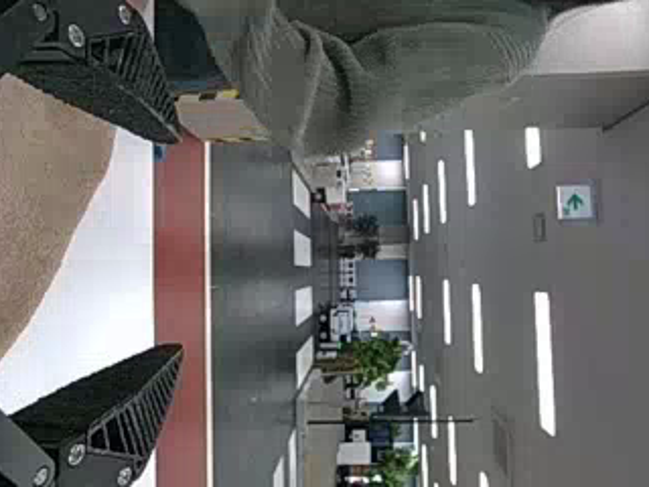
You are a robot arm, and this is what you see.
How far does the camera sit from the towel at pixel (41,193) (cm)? 38.7cm
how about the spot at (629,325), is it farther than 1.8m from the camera yes
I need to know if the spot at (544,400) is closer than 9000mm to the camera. yes
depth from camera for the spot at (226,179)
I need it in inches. 142.3in
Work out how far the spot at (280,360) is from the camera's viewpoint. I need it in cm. 566.3cm
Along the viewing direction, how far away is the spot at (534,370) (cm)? 414.7cm
